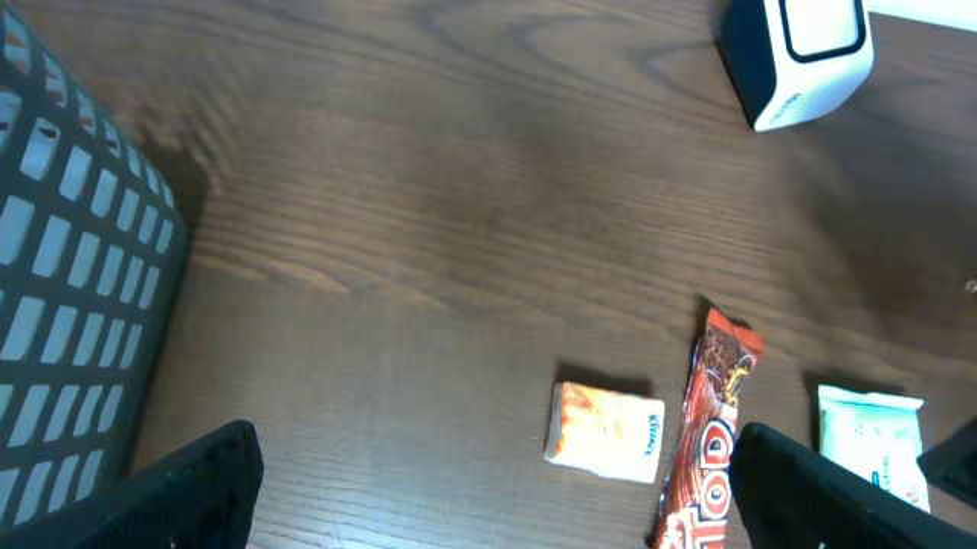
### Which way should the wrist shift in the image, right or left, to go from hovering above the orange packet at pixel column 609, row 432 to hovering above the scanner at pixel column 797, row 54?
Right

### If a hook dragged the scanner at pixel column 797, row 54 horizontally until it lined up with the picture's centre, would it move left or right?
Left

